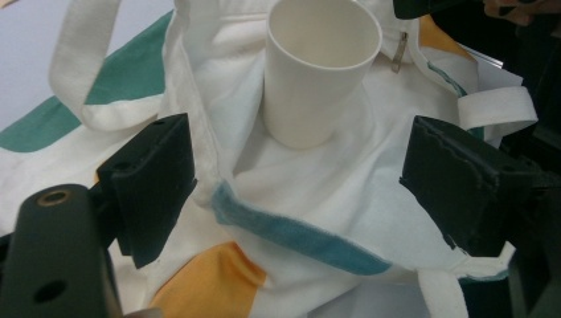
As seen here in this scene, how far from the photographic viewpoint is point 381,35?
7.06 inches

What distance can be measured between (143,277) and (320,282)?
10.4 centimetres

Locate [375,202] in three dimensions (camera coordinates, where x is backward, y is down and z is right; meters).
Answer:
(-0.219, 0.033, 0.072)

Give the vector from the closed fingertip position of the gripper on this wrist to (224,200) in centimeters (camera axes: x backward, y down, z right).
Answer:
(-2.4, 2.4, -3.0)

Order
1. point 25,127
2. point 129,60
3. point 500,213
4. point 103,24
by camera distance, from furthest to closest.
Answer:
point 129,60 > point 25,127 > point 103,24 > point 500,213

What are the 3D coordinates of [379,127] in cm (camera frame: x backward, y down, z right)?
(-25.2, -2.7, 8.6)

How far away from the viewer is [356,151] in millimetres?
240

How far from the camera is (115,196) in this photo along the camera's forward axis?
0.07 metres

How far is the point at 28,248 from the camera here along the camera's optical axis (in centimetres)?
5.4

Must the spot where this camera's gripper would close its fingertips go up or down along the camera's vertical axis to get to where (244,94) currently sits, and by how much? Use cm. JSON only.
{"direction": "up", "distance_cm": 4.4}

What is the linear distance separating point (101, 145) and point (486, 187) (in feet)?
0.76

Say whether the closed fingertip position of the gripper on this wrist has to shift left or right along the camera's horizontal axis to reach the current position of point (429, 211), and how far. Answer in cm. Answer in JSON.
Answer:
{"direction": "right", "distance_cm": 4.3}

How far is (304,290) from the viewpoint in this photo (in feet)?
0.57

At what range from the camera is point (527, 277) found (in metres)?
0.06

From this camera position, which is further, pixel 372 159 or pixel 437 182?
pixel 372 159

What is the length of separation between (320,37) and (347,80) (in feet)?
0.20

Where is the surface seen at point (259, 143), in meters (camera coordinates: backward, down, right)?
(-0.239, -0.013, -0.017)

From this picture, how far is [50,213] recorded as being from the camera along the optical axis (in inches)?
2.45

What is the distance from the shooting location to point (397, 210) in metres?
0.22

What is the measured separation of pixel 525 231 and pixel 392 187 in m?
0.16

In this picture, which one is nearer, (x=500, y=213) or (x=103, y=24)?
(x=500, y=213)

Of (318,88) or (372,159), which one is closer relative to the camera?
(318,88)

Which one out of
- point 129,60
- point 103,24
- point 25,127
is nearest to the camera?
point 103,24

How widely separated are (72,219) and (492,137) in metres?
0.25

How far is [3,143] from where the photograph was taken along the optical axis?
0.627ft

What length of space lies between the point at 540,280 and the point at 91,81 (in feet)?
0.70

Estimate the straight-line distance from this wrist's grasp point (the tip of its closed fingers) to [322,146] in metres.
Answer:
0.14
